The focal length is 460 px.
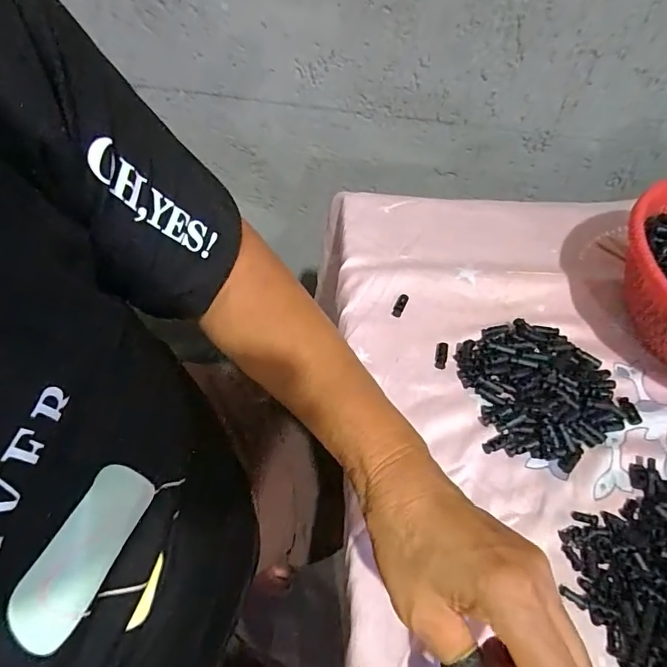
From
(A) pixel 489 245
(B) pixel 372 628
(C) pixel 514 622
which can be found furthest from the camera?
(A) pixel 489 245

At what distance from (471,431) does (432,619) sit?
0.584 feet

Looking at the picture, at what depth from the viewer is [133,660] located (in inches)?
9.50

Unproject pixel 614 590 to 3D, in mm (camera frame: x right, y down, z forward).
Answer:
(190, 174, 301)

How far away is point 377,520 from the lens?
23.6 centimetres

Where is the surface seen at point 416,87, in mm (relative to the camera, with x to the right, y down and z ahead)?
(128, -374, 699)

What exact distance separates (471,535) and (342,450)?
8.2 centimetres

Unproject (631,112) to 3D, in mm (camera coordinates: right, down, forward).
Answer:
(469, -346, 715)

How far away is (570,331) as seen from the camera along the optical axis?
0.442 m

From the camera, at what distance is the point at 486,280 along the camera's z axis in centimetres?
46.7

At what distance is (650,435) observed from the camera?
38.2 cm

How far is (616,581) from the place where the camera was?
0.995 feet

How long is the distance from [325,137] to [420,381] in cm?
53.3

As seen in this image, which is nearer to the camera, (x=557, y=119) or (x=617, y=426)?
(x=617, y=426)

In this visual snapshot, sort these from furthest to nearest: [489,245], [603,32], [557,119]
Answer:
[557,119] → [603,32] → [489,245]

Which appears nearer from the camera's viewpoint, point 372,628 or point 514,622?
point 514,622

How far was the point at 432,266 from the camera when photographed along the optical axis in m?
0.476

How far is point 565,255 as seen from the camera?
50.1 cm

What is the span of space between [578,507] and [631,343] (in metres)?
0.191

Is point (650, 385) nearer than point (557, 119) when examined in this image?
Yes

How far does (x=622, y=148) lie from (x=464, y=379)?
0.628 metres

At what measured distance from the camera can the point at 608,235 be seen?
525 mm
